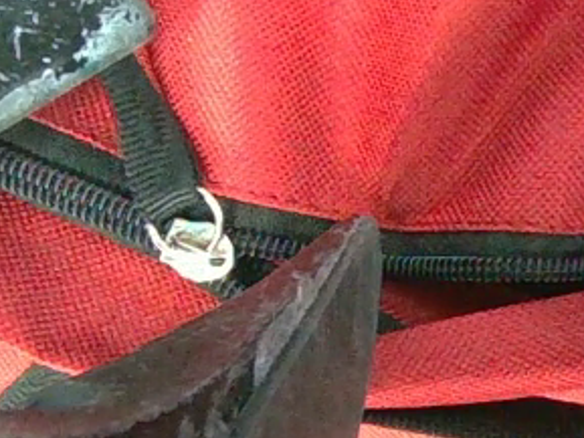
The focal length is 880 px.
distance from camera to pixel (130, 59)? [millimeters]
151 mm from the camera.
Give an estimate of the distance between pixel (130, 59) and pixel (51, 325). [millimeters]
roughly 46 mm
Pixel (457, 426) — depth? [millimeters]
It's about 156 mm away.
Please determine how far apart pixel (457, 426) and pixel (382, 206) are. [millimeters]
Close to 41 mm.
depth from camera for pixel (382, 206)
[millimeters]
I'd estimate 150 mm.
